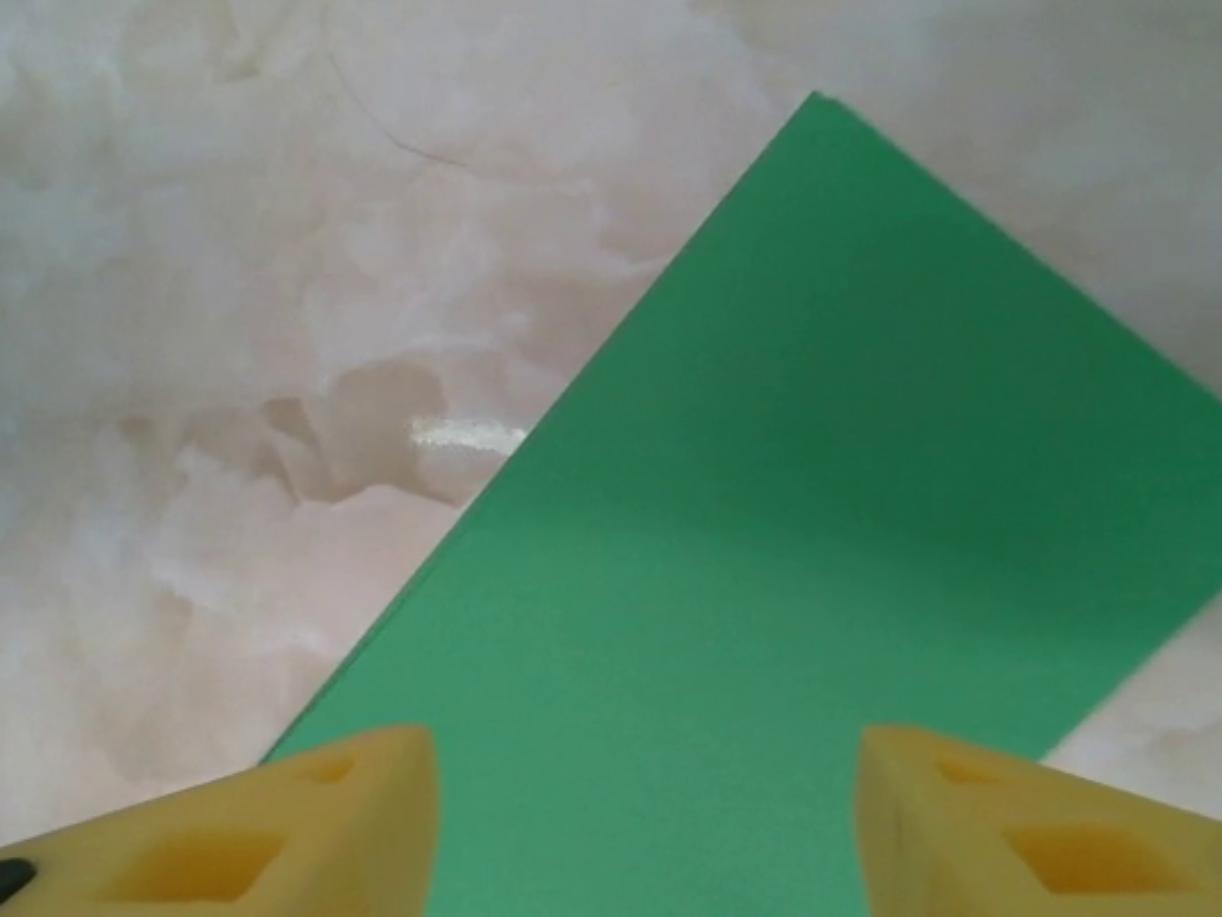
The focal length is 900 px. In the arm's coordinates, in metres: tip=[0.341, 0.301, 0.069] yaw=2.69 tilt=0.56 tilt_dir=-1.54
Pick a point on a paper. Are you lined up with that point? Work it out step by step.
Paper: pixel (824, 557)
Spot straight below the gripper: (742, 654)
Error right in the picture: about 0.013 m
Error up in the picture: about 0.016 m
Picture right, in the arm's axes = (cos(yaw), sin(yaw)) = (cos(2.69), sin(2.69)) = (-0.900, 0.436)
Picture up, in the arm's axes = (-sin(yaw), cos(yaw)) = (-0.436, -0.900)
Move = error right * picture right + error up * picture up = 0.013 * (-0.900, 0.436) + 0.016 * (-0.436, -0.900) = (-0.019, -0.009) m
New position = tip + move = (0.341, 0.301) + (-0.019, -0.009) = (0.322, 0.292) m
Distance to move = sqrt((-0.019)^2 + (-0.009)^2) = 0.021 m
Lined up (within 0.02 m)? 0.021 >= 0.02, so no
